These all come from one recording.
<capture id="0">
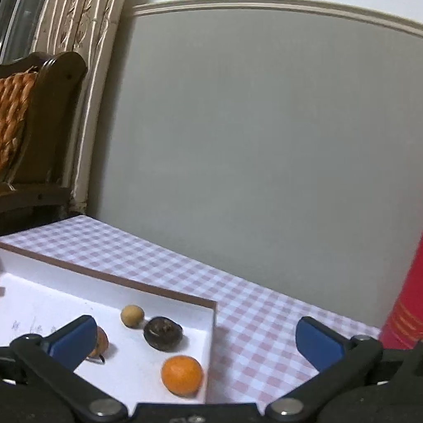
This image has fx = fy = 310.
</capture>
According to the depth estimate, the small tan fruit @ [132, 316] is 345 mm from the camera.
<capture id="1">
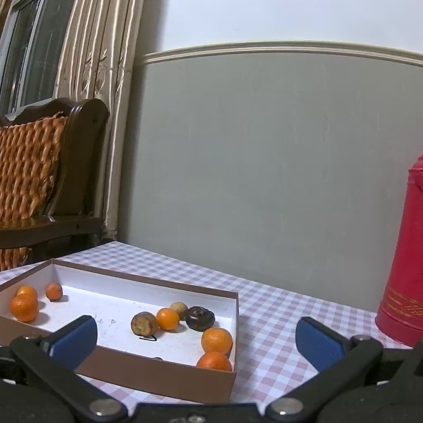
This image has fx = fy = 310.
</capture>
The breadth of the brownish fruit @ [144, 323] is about 39 mm.
